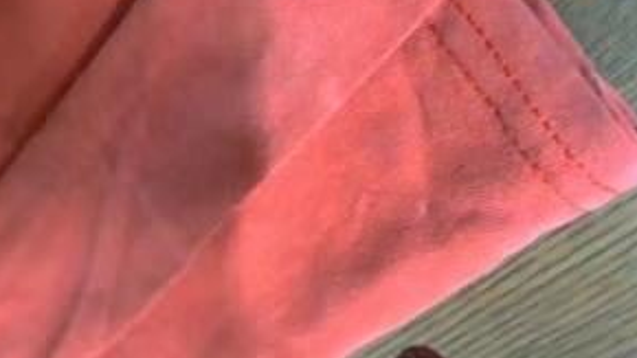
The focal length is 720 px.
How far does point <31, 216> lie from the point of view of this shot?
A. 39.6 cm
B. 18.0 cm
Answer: B
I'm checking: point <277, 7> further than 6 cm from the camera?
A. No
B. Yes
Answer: B
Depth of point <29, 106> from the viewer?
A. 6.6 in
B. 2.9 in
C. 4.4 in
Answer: A
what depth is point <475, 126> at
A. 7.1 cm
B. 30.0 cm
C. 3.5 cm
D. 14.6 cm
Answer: D
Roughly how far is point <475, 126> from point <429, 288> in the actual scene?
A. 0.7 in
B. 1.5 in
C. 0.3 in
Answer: B
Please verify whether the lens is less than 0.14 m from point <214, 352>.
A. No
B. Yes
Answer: A
